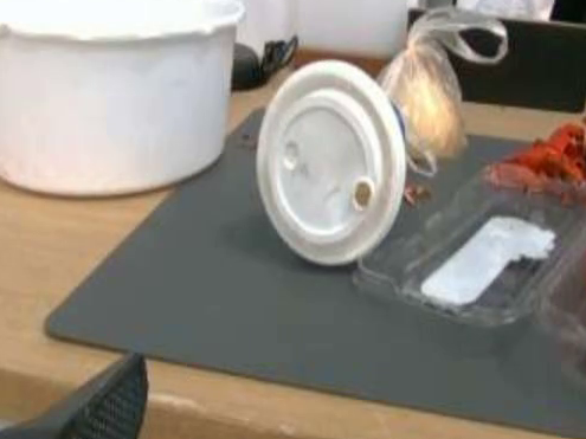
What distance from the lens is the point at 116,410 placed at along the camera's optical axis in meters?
0.11

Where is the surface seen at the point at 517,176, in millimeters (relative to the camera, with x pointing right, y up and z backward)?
(183, 26, -462)

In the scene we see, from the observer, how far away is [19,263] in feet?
1.18

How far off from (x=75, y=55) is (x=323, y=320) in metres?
0.21

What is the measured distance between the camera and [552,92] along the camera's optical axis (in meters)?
0.71

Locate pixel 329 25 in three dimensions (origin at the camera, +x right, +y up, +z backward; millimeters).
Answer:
(53, 200, -823)

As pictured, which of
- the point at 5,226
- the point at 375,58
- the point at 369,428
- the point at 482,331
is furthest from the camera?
the point at 375,58

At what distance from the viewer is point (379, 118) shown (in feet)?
1.07

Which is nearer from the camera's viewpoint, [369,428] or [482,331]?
[369,428]

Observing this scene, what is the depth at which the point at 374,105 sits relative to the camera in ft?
1.07

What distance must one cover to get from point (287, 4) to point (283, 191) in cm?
55.9

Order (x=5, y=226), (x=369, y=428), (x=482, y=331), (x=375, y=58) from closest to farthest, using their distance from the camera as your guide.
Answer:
(x=369, y=428) → (x=482, y=331) → (x=5, y=226) → (x=375, y=58)

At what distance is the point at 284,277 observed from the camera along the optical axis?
0.35m

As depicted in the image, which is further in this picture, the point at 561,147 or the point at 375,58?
the point at 375,58

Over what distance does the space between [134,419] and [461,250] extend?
11.49 inches

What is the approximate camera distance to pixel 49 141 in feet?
1.37

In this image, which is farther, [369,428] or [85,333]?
[85,333]

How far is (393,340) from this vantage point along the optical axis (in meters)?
0.29

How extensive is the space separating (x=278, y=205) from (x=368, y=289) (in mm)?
65

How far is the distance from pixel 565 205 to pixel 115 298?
31.9 centimetres

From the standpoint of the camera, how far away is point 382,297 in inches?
12.56

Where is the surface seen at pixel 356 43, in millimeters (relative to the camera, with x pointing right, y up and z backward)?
(91, 182, -822)
